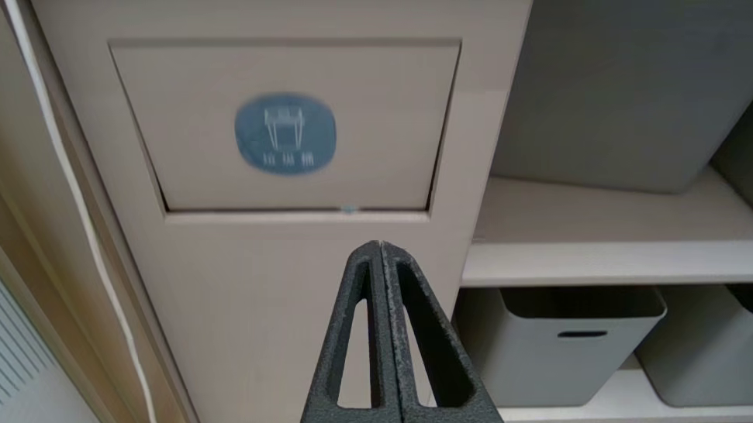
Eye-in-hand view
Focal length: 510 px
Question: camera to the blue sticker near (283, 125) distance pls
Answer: Roughly 19.3 inches from the viewpoint.

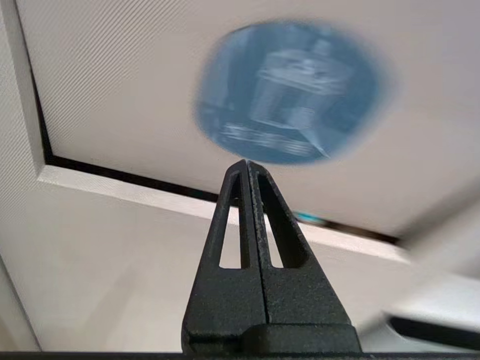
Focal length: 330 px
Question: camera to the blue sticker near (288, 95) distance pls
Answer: Roughly 6.8 inches from the viewpoint.

